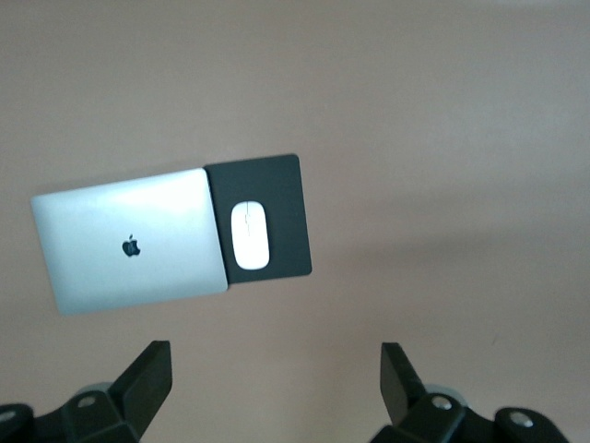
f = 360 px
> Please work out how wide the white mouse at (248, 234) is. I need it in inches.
About 2.2 inches, judging by the image.
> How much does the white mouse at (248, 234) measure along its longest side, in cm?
Probably 11.4 centimetres.
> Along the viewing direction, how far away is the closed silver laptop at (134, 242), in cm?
The closed silver laptop at (134, 242) sits about 60.0 centimetres away.
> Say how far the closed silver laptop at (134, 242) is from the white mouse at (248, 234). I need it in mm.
Straight line: 196 millimetres.
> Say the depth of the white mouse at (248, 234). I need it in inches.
It's 23.2 inches away.
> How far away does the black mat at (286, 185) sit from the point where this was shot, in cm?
59.8 centimetres.
